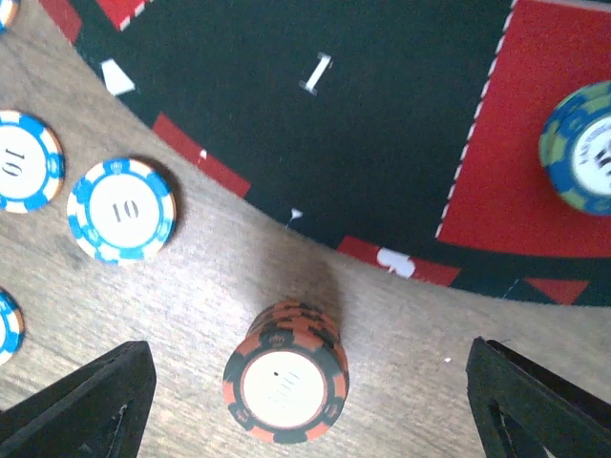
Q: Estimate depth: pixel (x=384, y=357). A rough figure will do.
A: 15 cm.
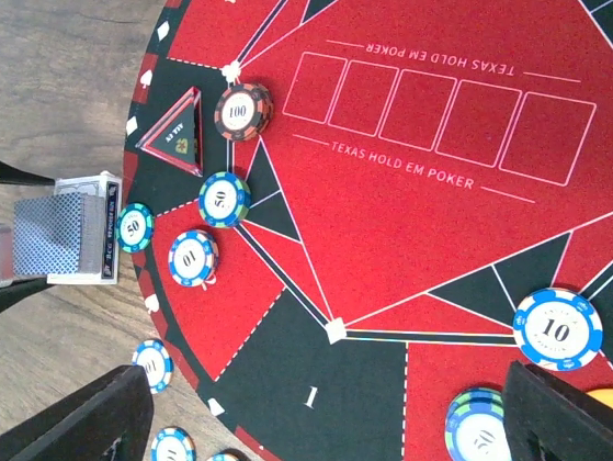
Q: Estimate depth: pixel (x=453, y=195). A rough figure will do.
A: 24 cm.
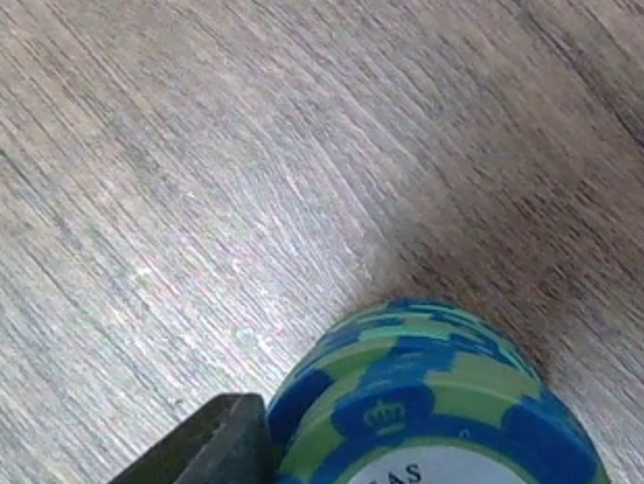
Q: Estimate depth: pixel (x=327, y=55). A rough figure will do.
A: 12 cm.
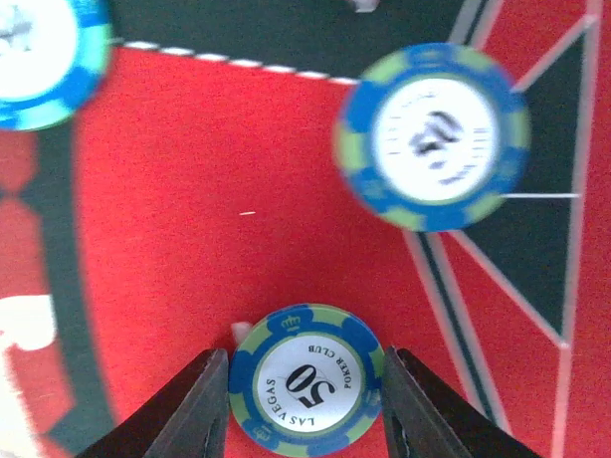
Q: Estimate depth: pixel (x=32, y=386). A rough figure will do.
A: 9 cm.
